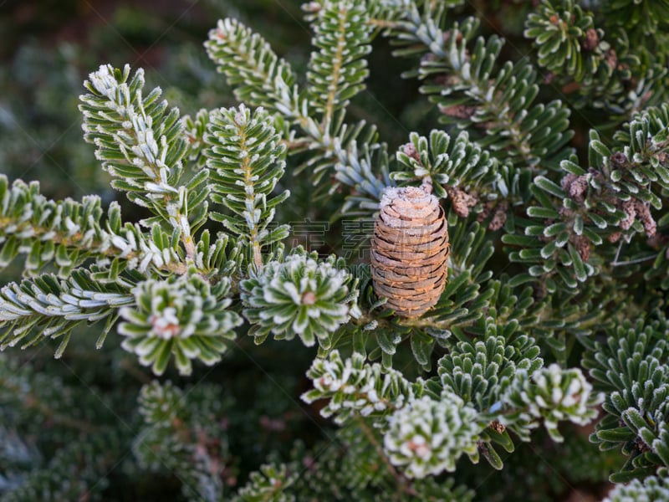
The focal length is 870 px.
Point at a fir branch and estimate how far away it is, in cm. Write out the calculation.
Position in the image: (298, 111)
Edge pixels: (215, 29), (382, 190)
Span in the image = √((382 - 215)² + (190 - 29)²) = 232 px
Real span ≈ 11.3 cm
Depth = focal length · real span / span in the image = 870 · 11.3 / 232 = 42.4 cm
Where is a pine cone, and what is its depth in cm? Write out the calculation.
Position in the image: (410, 250)
Edge pixels: (410, 186), (410, 315)
Span in the image = 315 - 186 = 129 px
Real span ≈ 5.1 cm
Depth = focal length · real span / span in the image = 870 · 5.1 / 129 = 34.4 cm
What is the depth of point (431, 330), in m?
0.373
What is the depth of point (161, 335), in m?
0.298
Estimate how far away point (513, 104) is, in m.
0.419
